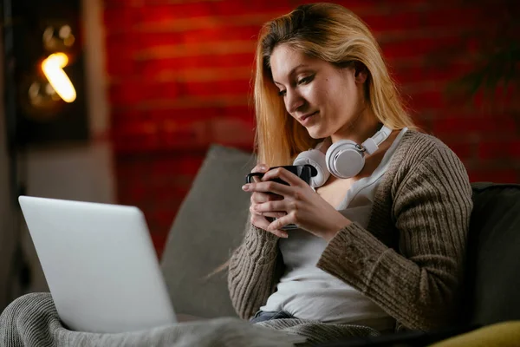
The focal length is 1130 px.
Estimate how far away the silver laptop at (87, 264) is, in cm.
186.6
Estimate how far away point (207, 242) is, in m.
2.615
